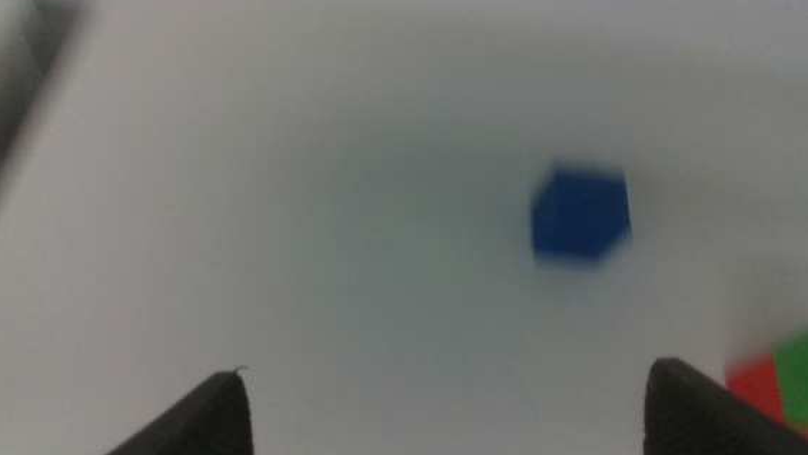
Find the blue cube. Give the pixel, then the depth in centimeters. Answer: x=581, y=213, 43.0 centimeters
